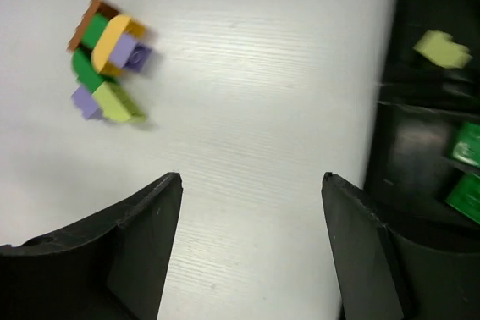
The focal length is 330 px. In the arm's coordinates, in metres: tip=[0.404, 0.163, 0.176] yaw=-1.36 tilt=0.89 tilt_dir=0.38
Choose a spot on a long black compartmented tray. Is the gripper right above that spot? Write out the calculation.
Long black compartmented tray: at (389, 126)
Where the gripper would land: (292, 158)
Error right in the image ≈ 0.080 m
Error up in the image ≈ 0.027 m
Image right, in the arm's axes = (cos(yaw), sin(yaw)) = (cos(-1.36), sin(-1.36)) = (0.209, -0.978)
Image up, in the arm's axes = (-sin(yaw), cos(yaw)) = (0.978, 0.209)
Move = error right × image right + error up × image up = 0.080 × (0.209, -0.978) + 0.027 × (0.978, 0.209) = (0.043, -0.073) m
Target = tip + move = (0.404, 0.163) + (0.043, -0.073) = (0.447, 0.090) m
Distance to move = √(0.043² + (-0.073)²) = 0.085 m
Lined up (within 0.02 m)? 0.085 ≥ 0.02, so no
